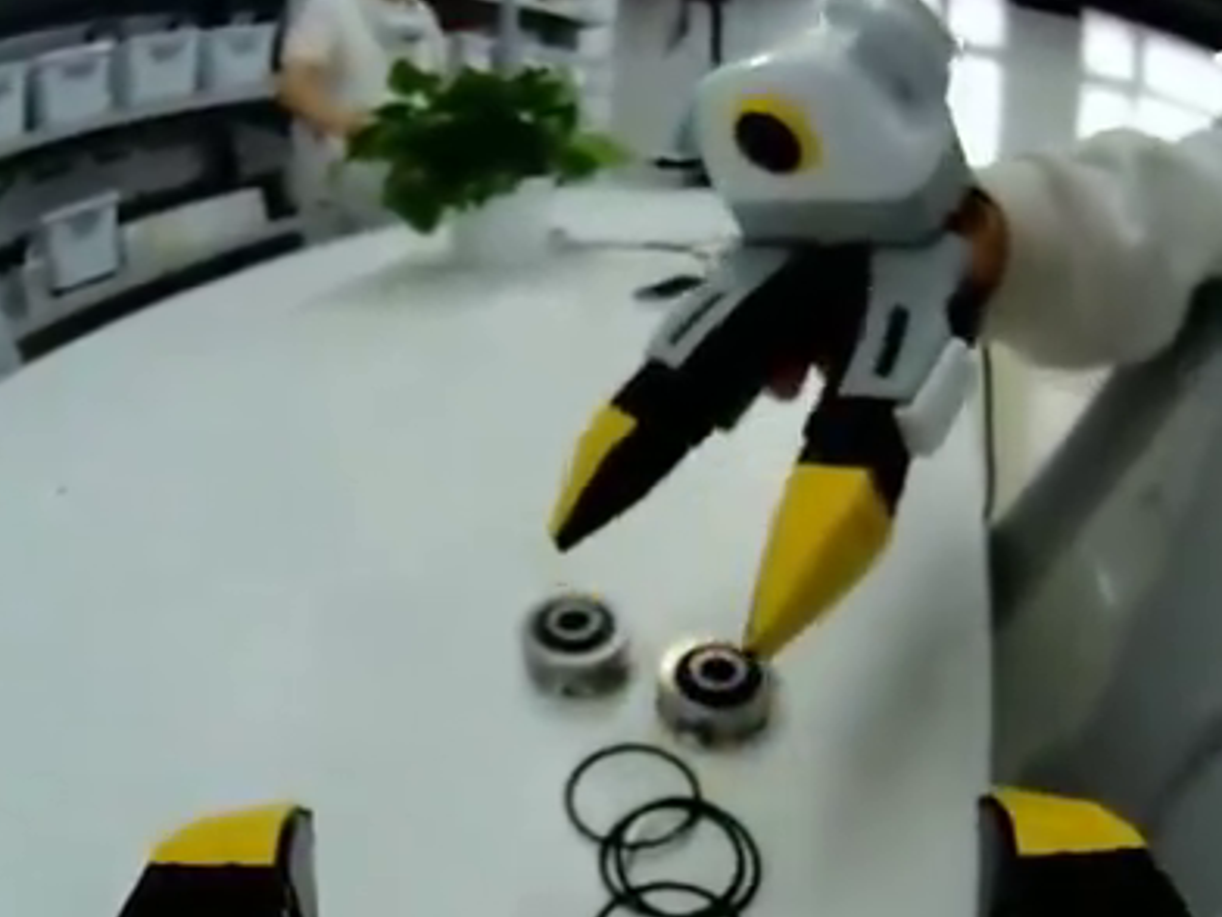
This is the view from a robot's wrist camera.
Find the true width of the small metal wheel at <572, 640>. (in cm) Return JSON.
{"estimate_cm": 3.6}
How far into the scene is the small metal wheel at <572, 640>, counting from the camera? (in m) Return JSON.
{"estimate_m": 0.237}
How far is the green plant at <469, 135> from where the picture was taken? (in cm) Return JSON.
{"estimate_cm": 71.1}
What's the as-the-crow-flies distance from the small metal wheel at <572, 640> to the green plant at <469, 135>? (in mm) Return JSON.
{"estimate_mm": 717}
